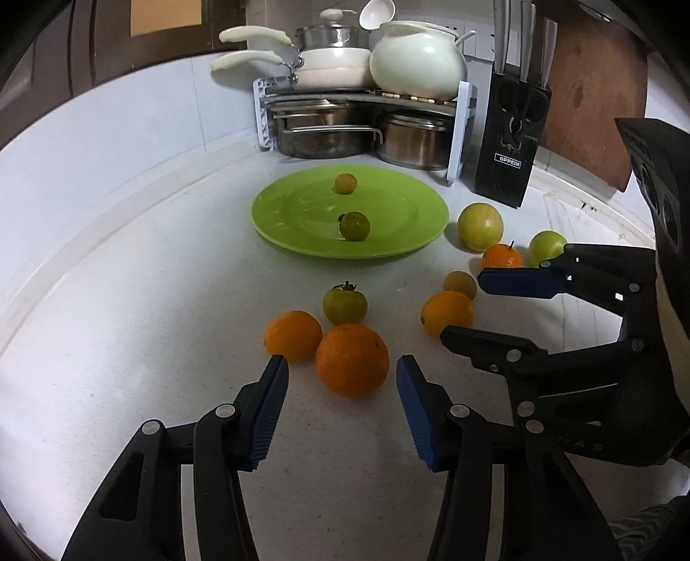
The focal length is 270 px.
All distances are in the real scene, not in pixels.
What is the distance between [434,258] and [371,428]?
168 mm

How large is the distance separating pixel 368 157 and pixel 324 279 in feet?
1.129

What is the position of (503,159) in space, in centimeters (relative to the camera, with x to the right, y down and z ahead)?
(23.6, -19.6, 30.0)

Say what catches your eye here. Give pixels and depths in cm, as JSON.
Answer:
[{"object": "green plate", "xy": [280, 215], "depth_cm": 27.3}, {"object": "green tomato", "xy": [345, 304], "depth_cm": 17.2}, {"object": "white countertop", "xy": [129, 259], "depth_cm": 25.1}]

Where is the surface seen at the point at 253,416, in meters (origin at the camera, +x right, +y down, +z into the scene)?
(-0.028, 0.038, 0.073)

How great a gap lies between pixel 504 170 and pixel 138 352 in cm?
48.7

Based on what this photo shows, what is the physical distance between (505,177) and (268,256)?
0.350 meters

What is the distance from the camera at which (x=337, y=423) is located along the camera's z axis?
0.138 metres

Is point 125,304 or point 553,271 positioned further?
point 125,304

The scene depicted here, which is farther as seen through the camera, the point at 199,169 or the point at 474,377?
the point at 199,169

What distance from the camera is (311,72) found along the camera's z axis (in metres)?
0.342

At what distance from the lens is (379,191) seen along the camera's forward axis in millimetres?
331

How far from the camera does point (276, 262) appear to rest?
0.778 feet

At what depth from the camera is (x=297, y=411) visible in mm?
143

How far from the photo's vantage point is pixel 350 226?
0.771 feet

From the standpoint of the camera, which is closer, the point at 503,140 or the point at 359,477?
the point at 359,477

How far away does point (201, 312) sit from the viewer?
0.639 feet

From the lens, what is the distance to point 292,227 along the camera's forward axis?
260mm
